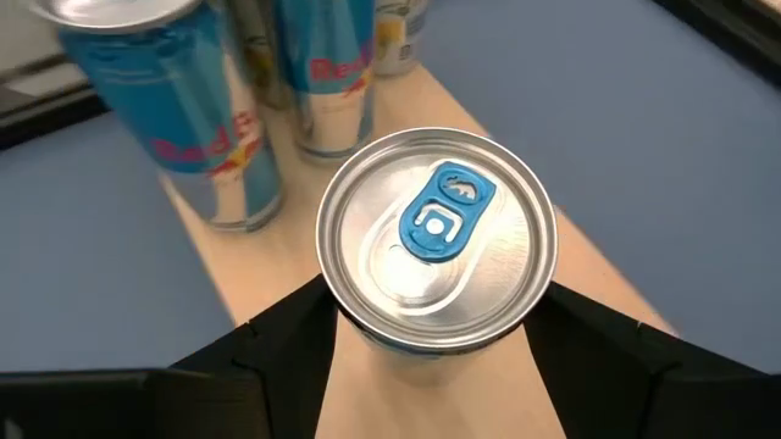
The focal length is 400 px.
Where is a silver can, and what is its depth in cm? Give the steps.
Pixel: (437, 217)
Endpoints: (384, 137), (491, 342)
Apparent span = sqrt((491 - 384)^2 + (342 - 137)^2) = 231 px
True span: about 5.4 cm
Distance = focal length * true span / apparent span = 400 * 5.4 / 231 = 9.4 cm
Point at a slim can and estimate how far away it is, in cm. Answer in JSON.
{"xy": [397, 65], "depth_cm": 26.6}
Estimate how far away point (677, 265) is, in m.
0.25
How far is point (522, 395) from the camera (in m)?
0.19
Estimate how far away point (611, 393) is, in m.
0.07
